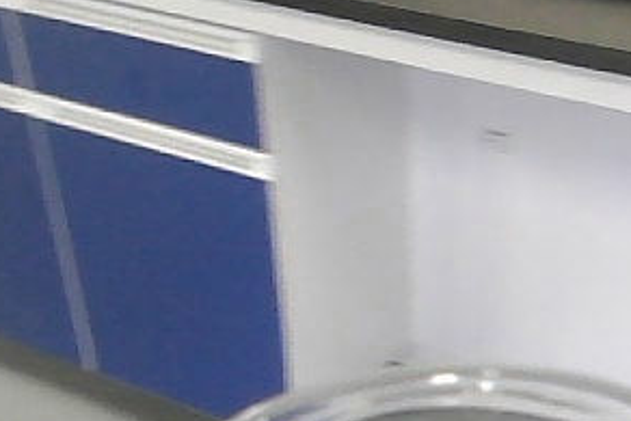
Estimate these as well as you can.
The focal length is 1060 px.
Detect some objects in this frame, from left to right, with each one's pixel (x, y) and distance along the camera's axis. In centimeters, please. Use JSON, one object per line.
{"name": "blue cabinet", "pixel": [135, 76], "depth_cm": 137.3}
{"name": "blue cabinet", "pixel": [176, 260], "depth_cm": 150.7}

